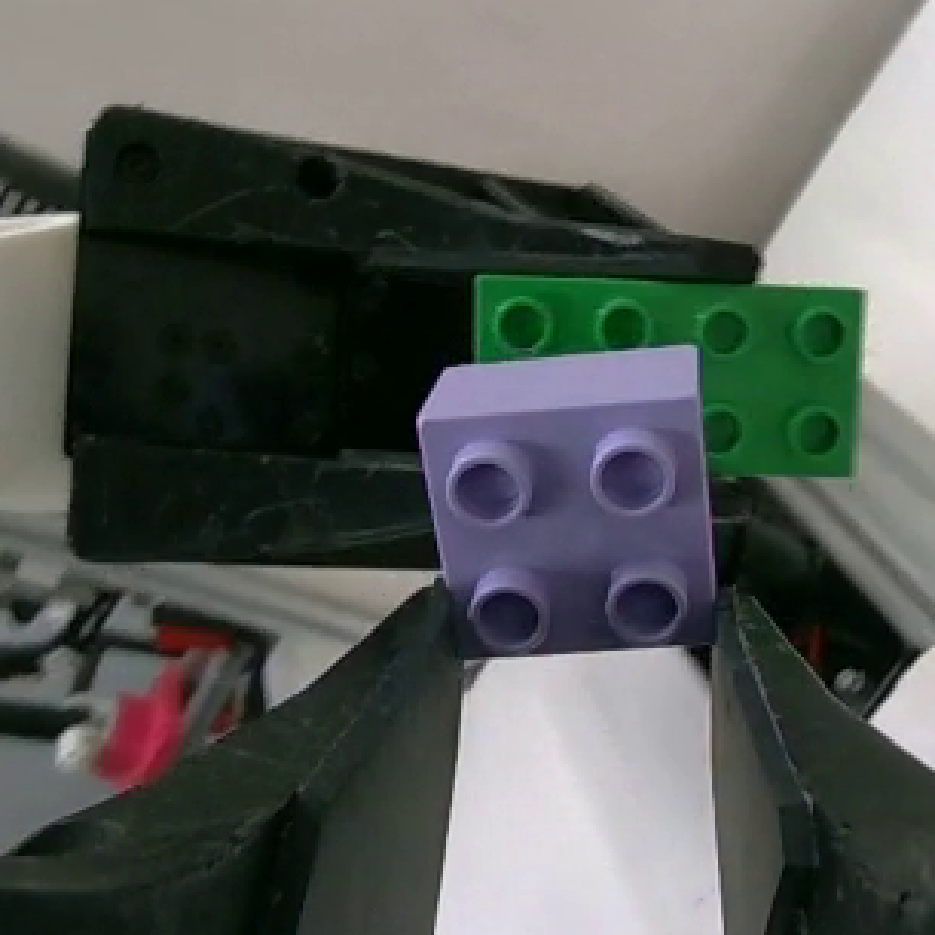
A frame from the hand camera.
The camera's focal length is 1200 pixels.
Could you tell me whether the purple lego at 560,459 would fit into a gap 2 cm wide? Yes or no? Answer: No.
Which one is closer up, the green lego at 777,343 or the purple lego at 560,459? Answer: The purple lego.
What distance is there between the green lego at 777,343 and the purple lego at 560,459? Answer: About 6.1 cm.
